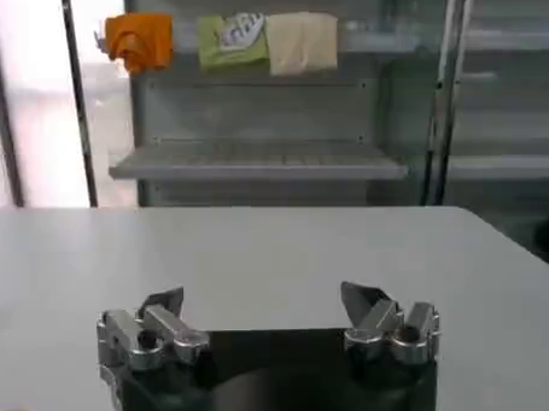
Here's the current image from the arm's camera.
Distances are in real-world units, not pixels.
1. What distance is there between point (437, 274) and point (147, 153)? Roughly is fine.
roughly 1.10 m
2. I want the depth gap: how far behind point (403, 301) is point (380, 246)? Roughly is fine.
roughly 0.13 m
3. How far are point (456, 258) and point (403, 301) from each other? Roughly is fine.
roughly 0.14 m
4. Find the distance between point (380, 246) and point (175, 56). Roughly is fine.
roughly 0.86 m
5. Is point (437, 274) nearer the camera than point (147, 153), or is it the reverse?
point (437, 274)
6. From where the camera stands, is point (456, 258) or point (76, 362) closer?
point (76, 362)
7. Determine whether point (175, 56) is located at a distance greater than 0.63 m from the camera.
yep
